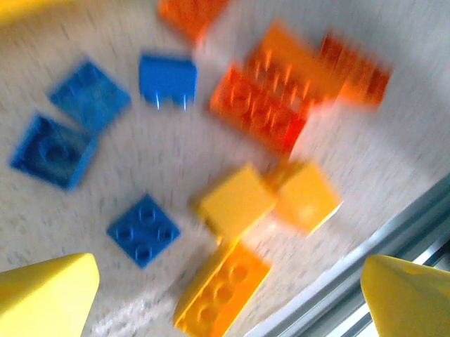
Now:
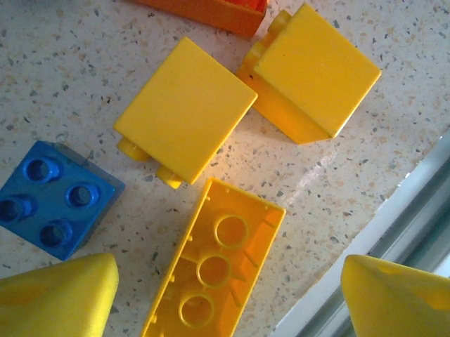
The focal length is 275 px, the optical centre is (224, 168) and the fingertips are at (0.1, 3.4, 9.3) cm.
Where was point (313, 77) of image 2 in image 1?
[306, 201]
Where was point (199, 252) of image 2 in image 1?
[217, 281]
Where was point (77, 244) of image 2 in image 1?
[151, 261]
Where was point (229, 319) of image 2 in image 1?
[225, 324]
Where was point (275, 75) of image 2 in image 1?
[289, 196]
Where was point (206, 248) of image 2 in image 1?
[221, 279]
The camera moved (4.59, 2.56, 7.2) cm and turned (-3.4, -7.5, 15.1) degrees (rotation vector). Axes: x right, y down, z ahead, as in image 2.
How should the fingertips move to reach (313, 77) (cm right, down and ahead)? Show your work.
In image 1: (306, 201)
Lens distortion: small
Corrected for the turn = (306, 201) rotated by (3.4, 7.5, -15.1) degrees = (350, 158)
Shift in y = 158 - 77 = 81 px
Pixels from centre = 158 - 168 = -10 px
Depth = (focal length * move down - pixels from centre * move ahead) / shift = (275 * 2.56 - (-10) * 7.2) / 81 = (704 - (-72)) / 81 = 776 / 81 = 9.6 cm
Right of the camera = (x - centre x) * depth / focal length = (313 - 224) * 9.6 / 275 = 3.1 cm
Down from the camera = (y - centre y) * depth / focal length = (77 - 168) * 9.6 / 275 = -3.2 cm
From the fingertips = (right, down, depth) - fingertips = (3.1, -3.2, 9.6) - (0.1, 3.4, 9.3) = (3.0, -6.6, 0.3) cm
Is that point where the fingertips would close? no
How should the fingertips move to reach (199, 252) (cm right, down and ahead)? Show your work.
In image 1: (217, 281)
Lens distortion: small
Corrected for the turn = (217, 281) rotated by (3.4, 7.5, -15.1) degrees = (280, 257)
Shift in x = 280 - 199 = 81 px
Pixels from centre = 280 - 224 = 56 px
Depth = (focal length * move right - pixels from centre * move ahead) / shift = (275 * 4.59 - 56 * 7.2) / 81 = (1262.25 - 403.2) / 81 = 859.05 / 81 = 10.6 cm
Right of the camera = (x - centre x) * depth / focal length = (199 - 224) * 10.6 / 275 = -1.0 cm
Down from the camera = (y - centre y) * depth / focal length = (252 - 168) * 10.6 / 275 = 3.2 cm
From the fingertips = (right, down, depth) - fingertips = (-1.0, 3.2, 10.6) - (0.1, 3.4, 9.3) = (-1.1, -0.2, 1.3) cm
Is that point where the fingertips would close? maybe
